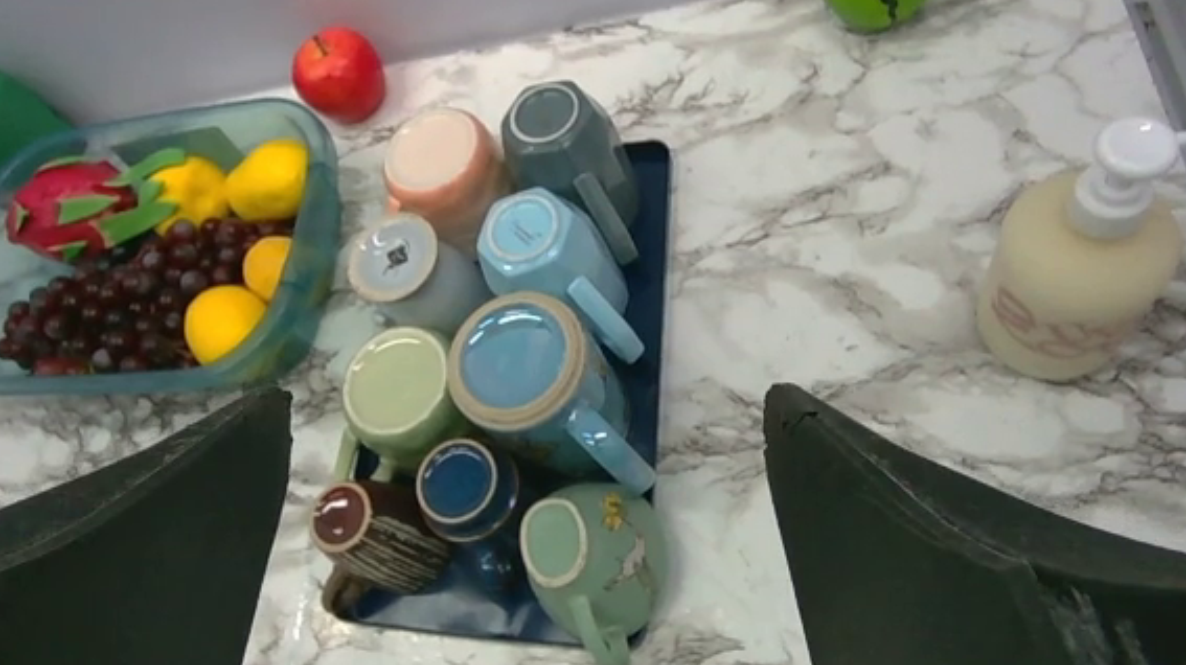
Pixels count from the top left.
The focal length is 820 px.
- To bring the green cup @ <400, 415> to the middle of the view, should the viewport pan left or right?
= left
- Cutting the print down the middle and keeping only the left piece, would you still have most of the green cup?
= yes
- If a level laser beam moves upward across the image from its bottom, which of the green cup or the green mug @ <590, 540> does it cross first?
= the green mug
